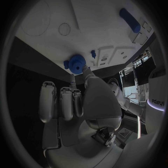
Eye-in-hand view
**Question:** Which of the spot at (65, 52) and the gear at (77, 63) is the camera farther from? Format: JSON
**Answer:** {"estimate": "gear at (77, 63)"}

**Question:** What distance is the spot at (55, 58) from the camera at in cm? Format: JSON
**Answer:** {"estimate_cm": 12.8}

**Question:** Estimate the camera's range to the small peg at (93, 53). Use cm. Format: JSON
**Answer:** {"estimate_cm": 13.6}

